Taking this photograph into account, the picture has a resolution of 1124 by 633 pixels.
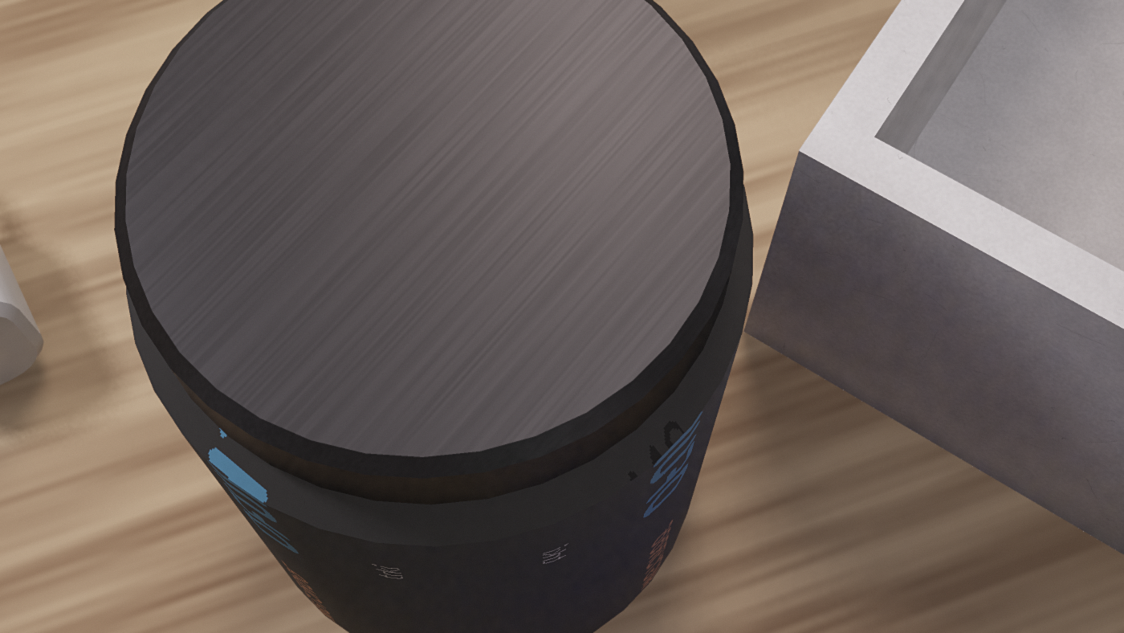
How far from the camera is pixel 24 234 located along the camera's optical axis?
30.6 centimetres

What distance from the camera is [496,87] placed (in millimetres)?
185

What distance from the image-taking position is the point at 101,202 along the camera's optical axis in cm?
31.0

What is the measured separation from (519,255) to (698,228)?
0.075 feet

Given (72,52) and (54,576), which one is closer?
(54,576)

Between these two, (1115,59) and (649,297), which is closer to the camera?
(649,297)

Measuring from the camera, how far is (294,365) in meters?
0.17

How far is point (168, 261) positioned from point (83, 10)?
181 millimetres

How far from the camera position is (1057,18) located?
326 millimetres

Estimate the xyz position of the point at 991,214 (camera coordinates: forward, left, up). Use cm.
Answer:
(22.4, -6.9, 1.6)

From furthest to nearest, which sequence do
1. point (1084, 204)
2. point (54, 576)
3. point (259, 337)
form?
point (1084, 204)
point (54, 576)
point (259, 337)

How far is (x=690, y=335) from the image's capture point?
172 mm

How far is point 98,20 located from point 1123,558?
0.838 ft

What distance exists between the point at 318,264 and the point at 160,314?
20mm

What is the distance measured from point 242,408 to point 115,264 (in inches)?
5.91

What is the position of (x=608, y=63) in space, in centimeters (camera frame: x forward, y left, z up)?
(18.7, -0.6, 3.4)

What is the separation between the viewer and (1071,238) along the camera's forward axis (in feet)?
0.99

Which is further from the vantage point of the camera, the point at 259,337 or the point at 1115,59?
the point at 1115,59

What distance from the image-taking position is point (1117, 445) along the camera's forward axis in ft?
0.81

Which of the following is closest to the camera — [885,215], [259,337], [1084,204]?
[259,337]

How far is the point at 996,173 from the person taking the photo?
310 mm

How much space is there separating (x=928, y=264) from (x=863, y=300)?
0.02 metres

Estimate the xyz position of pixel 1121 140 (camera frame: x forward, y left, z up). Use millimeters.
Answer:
(313, -125, 39)
